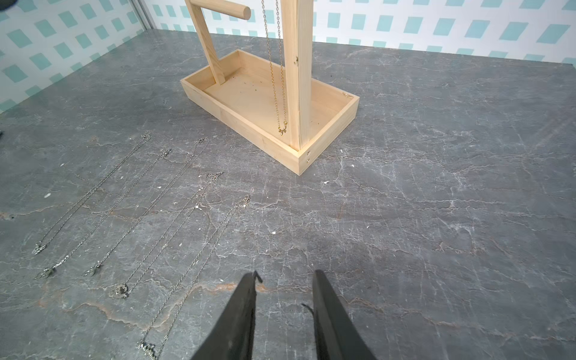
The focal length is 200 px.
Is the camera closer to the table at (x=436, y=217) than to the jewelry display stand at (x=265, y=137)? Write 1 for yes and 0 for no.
1

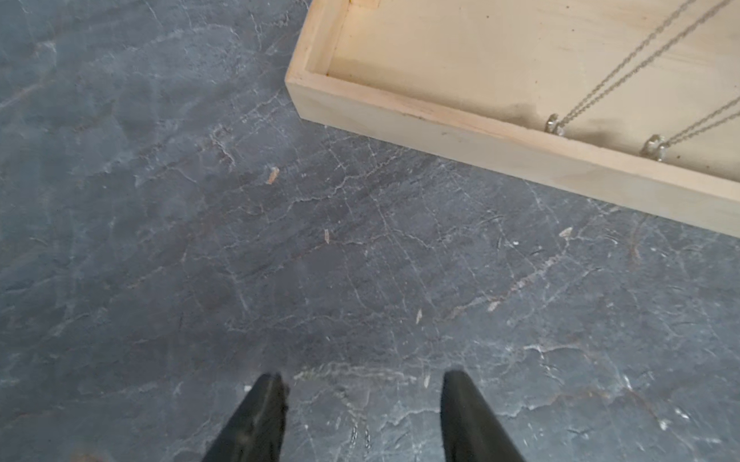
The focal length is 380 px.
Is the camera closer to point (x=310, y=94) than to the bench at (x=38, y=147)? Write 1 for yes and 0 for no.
1

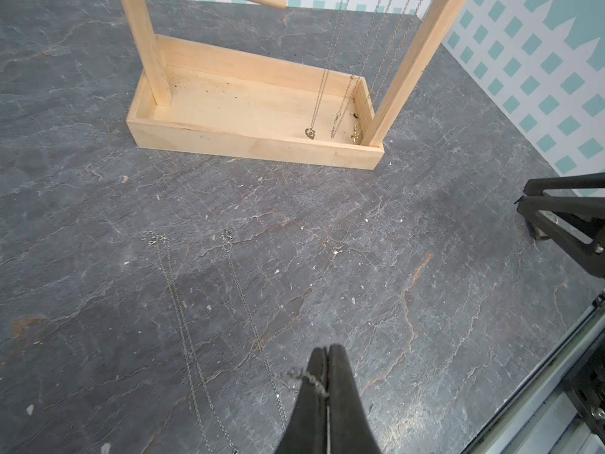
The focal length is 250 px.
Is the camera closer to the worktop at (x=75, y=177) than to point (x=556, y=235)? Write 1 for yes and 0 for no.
0

